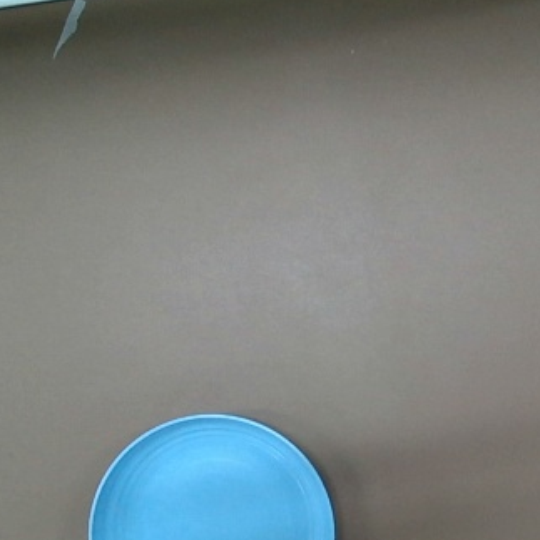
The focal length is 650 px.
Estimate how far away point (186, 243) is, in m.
0.541
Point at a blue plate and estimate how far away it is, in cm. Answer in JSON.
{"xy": [211, 514], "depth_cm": 53.9}
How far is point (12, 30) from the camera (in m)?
0.537
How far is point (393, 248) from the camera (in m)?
0.544
